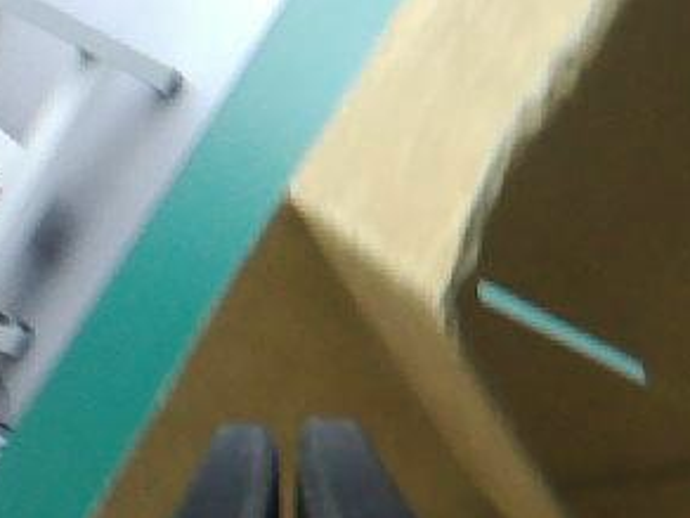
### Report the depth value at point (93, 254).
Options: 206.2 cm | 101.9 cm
206.2 cm

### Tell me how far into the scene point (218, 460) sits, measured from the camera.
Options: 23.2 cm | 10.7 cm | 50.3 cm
10.7 cm

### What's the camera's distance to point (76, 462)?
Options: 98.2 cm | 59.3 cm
59.3 cm

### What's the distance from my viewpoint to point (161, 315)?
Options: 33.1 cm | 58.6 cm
58.6 cm

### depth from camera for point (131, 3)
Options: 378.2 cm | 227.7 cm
227.7 cm

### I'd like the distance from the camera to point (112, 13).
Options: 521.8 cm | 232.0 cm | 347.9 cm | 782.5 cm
232.0 cm

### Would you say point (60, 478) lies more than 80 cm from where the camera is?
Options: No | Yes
No

